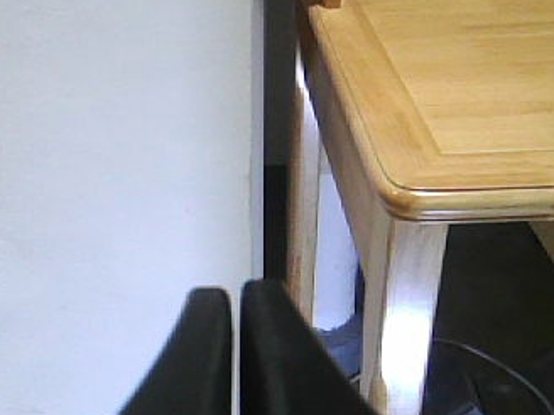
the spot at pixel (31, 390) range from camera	96.1 centimeters
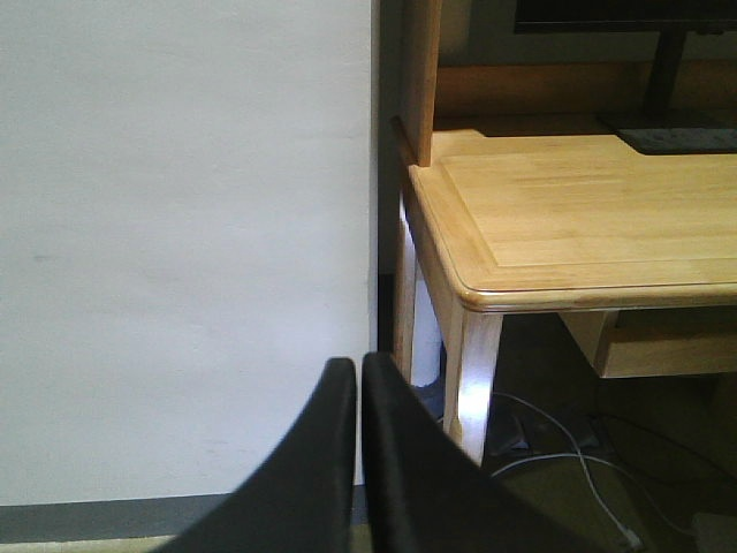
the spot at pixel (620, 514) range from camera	112.2 centimeters
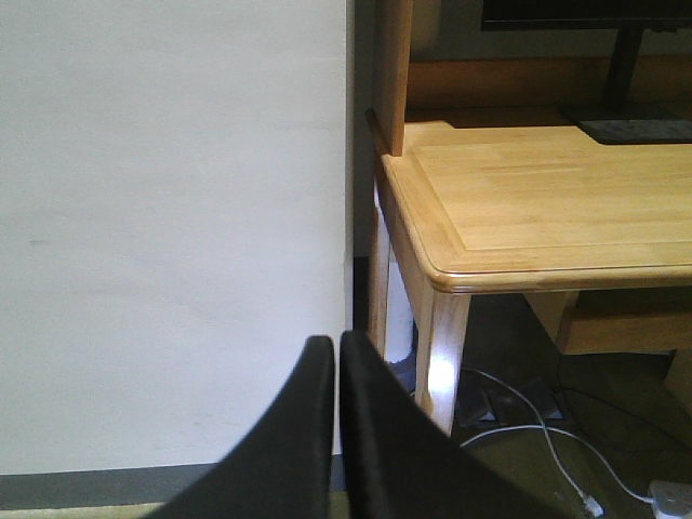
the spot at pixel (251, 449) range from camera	7.4 centimeters
